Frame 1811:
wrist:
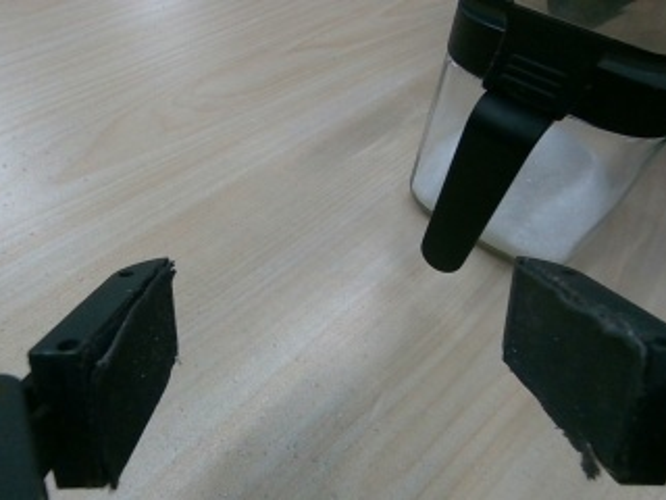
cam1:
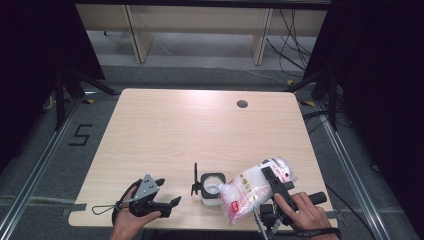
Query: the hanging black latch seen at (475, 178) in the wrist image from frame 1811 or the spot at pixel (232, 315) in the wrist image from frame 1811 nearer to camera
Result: The hanging black latch seen at (475, 178) in the wrist image from frame 1811.
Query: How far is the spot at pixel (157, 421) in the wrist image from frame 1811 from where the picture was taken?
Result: Roughly 5.3 inches.
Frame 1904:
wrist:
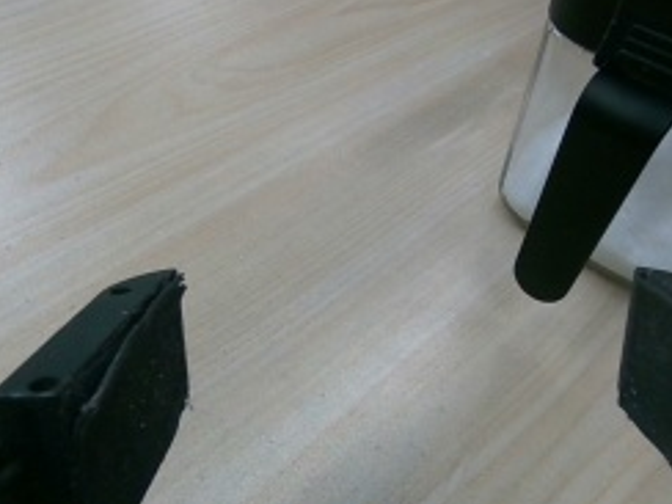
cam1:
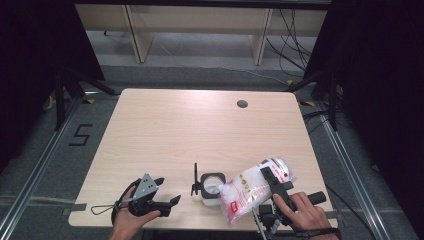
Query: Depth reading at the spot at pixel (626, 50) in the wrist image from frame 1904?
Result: Roughly 4.8 inches.
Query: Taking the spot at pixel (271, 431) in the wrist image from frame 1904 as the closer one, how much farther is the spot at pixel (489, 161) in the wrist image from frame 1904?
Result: Roughly 2.6 inches.
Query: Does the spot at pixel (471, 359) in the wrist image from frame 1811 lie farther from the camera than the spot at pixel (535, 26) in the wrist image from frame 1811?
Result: Yes.
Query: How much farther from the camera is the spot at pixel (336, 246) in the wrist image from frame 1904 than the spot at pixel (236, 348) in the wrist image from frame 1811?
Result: 1.5 inches.
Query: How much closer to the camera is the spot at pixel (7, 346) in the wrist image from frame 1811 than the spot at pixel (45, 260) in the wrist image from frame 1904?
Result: 1.6 inches.
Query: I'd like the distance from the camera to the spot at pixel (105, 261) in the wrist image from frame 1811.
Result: Roughly 6.6 inches.
